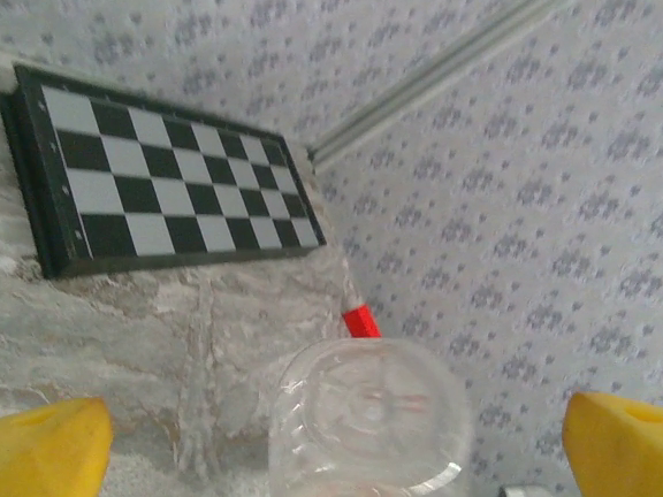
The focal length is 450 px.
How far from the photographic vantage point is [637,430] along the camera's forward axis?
0.072m

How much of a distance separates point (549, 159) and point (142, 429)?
24.39 inches

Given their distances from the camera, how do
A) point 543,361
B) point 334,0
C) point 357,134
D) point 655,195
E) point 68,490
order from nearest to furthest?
point 68,490
point 334,0
point 655,195
point 543,361
point 357,134

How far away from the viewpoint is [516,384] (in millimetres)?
678

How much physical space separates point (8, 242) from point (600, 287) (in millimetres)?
681

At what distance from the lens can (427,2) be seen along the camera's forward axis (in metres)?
0.597

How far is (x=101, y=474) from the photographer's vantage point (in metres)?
0.091

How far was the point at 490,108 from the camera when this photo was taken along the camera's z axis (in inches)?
27.56

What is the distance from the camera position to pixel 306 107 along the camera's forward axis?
2.385 ft

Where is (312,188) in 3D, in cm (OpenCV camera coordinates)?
(-3.2, -10.2, 76.3)

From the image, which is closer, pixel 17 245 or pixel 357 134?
pixel 17 245

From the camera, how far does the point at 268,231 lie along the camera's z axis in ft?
1.780

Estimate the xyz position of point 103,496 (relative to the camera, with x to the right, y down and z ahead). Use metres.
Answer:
(-0.165, 0.179, 0.320)

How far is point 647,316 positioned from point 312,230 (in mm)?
457

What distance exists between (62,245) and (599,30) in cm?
70.4

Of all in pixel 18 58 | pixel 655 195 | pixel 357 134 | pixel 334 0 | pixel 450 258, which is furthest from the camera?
pixel 357 134

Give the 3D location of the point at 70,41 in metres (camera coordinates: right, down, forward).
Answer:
(-0.264, -0.209, 0.452)

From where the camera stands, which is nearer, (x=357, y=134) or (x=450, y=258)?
(x=450, y=258)

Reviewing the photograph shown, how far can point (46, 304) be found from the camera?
0.347 m

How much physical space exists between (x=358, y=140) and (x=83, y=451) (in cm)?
78.1

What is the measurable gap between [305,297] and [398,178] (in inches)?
11.66

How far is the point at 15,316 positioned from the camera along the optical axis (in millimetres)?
326

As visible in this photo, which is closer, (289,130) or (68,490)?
(68,490)
